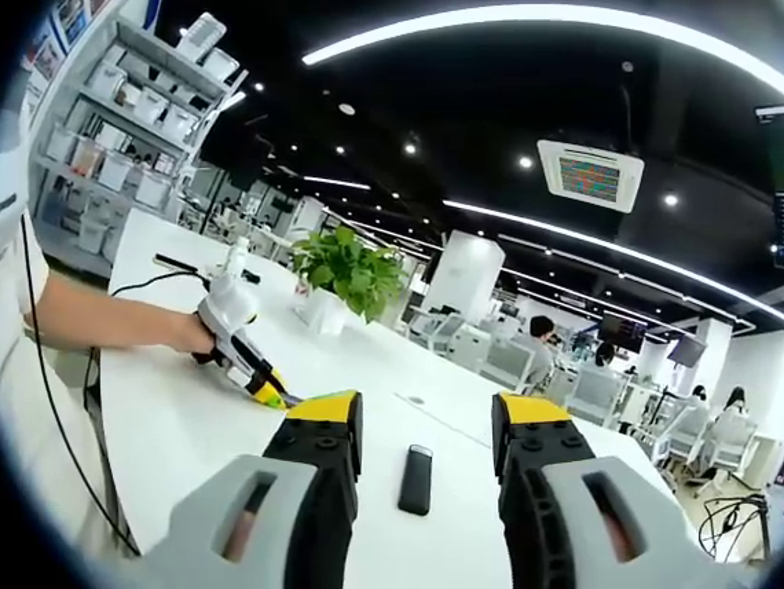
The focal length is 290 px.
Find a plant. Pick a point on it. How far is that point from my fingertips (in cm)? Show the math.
Where the fingertips would meet: pixel (444, 384), depth ≈ 12.8 cm
Plant: pixel (363, 275), depth ≈ 78.9 cm
Forward = object depth - fingertip depth = 78.9 - 12.8 = 66.1 cm
Right of the fingertips ≈ -16.9 cm
Down from the fingertips ≈ -3.0 cm
Straight-line distance = √(forward² + right² + down²) = √(66.1² + (-16.9)² + (-3.0)²) = 68.3 cm
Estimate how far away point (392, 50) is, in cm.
223.3
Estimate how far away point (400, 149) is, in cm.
412.2
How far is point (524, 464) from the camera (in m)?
0.06
